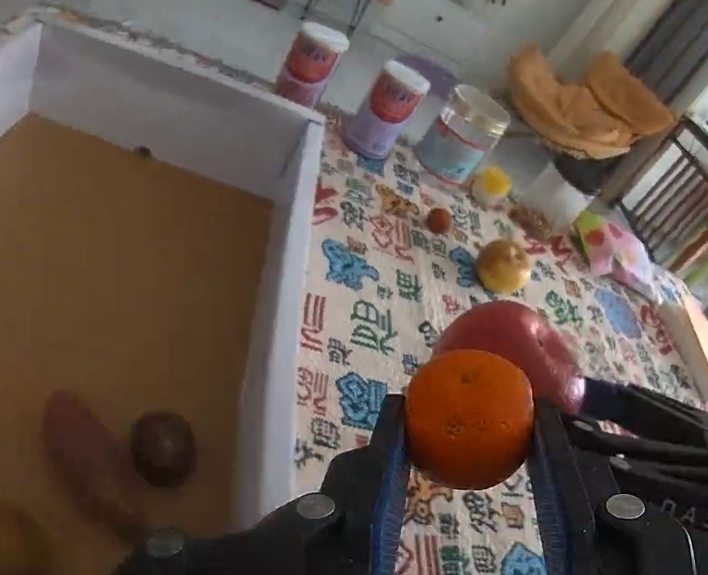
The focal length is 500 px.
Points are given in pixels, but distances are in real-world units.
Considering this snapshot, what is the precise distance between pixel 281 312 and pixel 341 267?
21.2 cm

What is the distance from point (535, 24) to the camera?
271.1 centimetres

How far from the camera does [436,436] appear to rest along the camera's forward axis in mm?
105

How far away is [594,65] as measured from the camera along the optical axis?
238.5 cm

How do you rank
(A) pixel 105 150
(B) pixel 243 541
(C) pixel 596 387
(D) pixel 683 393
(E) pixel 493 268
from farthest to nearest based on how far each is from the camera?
1. (D) pixel 683 393
2. (E) pixel 493 268
3. (A) pixel 105 150
4. (C) pixel 596 387
5. (B) pixel 243 541

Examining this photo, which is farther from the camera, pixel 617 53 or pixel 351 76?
pixel 617 53

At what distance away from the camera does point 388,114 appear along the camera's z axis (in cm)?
60.9

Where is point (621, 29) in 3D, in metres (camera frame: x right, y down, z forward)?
(1.483, -1.533, 2.360)

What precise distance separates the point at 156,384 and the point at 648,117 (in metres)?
2.635

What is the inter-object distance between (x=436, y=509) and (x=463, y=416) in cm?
28.5

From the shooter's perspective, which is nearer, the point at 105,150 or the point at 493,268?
the point at 105,150

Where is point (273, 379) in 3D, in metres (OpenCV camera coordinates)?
(-0.042, 0.047, 0.256)

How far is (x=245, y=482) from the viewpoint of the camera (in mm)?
262

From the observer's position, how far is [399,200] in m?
0.623

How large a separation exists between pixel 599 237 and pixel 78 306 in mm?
709

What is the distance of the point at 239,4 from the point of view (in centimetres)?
228.7

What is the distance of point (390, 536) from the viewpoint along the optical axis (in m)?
0.085

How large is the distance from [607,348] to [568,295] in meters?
0.093

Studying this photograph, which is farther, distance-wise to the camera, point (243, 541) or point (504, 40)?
point (504, 40)

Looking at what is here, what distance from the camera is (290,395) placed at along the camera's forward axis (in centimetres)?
25.4

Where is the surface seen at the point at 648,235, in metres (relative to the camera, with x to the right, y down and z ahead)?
(1.518, -0.272, 2.298)

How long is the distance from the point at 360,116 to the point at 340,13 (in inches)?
94.24

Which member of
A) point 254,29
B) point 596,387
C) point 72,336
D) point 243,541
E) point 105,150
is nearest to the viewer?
point 243,541
